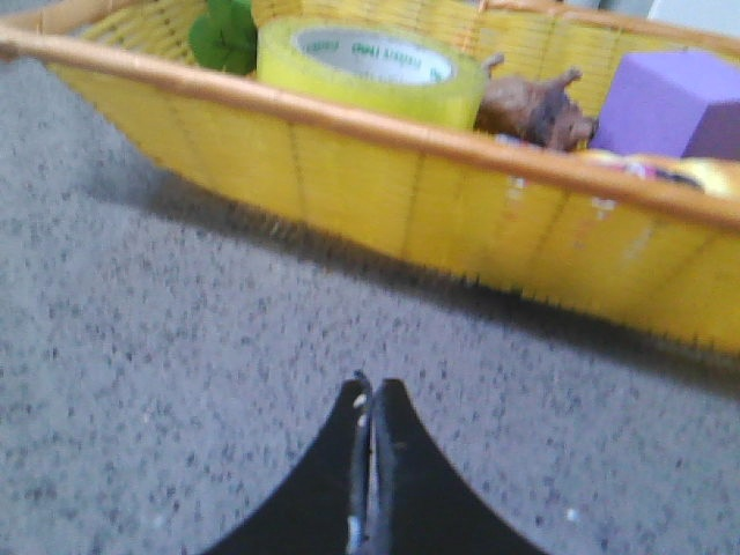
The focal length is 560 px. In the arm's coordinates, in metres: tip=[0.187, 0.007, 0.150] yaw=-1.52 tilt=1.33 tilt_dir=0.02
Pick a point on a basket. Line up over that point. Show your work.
Basket: at (567, 231)
Spot straight below the gripper: (354, 545)
Gap right in the picture ≈ 0.061 m
Gap up in the picture ≈ 0.075 m
Picture right, in the arm's axes = (cos(yaw), sin(yaw)) = (cos(-1.52), sin(-1.52)) = (0.051, -0.999)
Picture up, in the arm's axes = (-sin(yaw), cos(yaw)) = (0.999, 0.051)
Move = gap right × picture right + gap up × picture up = 0.061 × (0.051, -0.999) + 0.075 × (0.999, 0.051) = (0.078, -0.057) m
Goal = tip + move = (0.187, 0.007) + (0.078, -0.057) = (0.265, -0.050) m
Length of the move = √(0.078² + (-0.057)²) = 0.097 m
Lined up already (within 0.02 m)? 0.097 ≥ 0.02, so no
